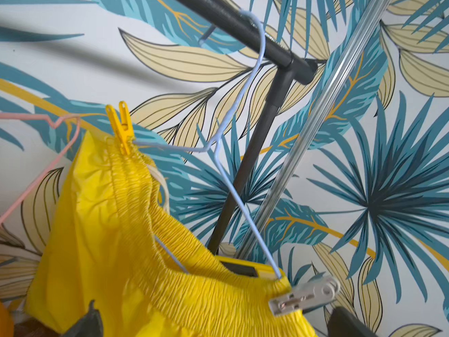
From the hand's current position, the pale translucent plastic clothespin @ (304, 297) is to the right.
The up/down move of the end effector in its own frame that lines it up with the matt black metal rail is 11.1 centimeters up.
The move that takes the tool tip to the glossy yellow plastic clothespin @ (121, 126), in its own frame, is 10.8 centimeters left, 2.8 centimeters up and 19.9 centimeters forward.
The sideways correction needed to align the end effector with the matt black metal rail is 2.0 centimeters right.
